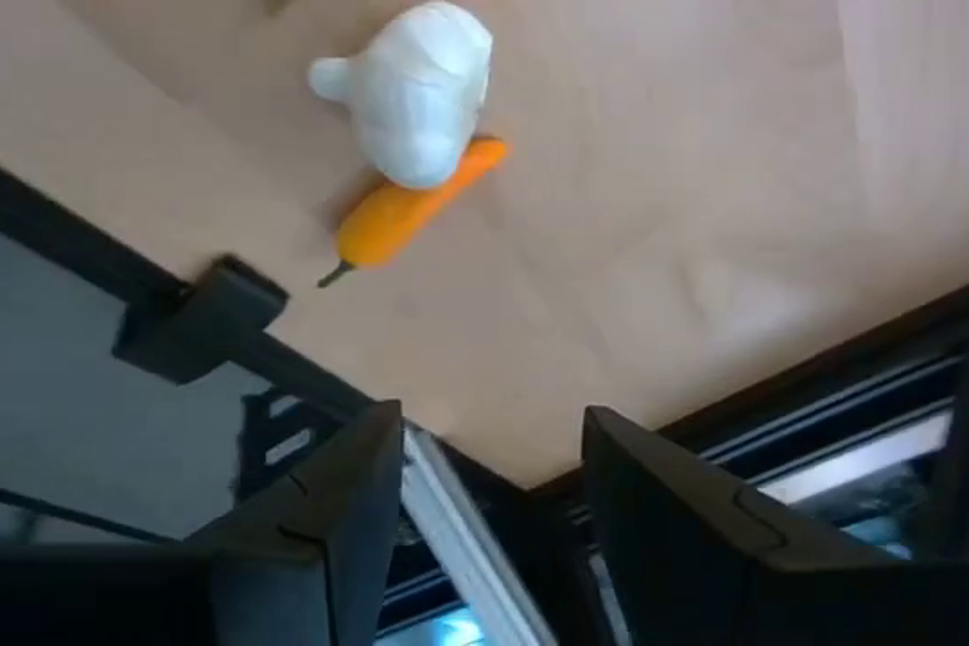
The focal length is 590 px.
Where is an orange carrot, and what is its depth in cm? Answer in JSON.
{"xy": [406, 212], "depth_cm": 15.4}
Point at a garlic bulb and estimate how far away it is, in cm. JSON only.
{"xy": [411, 81], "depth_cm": 11.6}
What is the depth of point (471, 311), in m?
0.204
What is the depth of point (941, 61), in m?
0.160
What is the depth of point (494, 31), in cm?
13.7
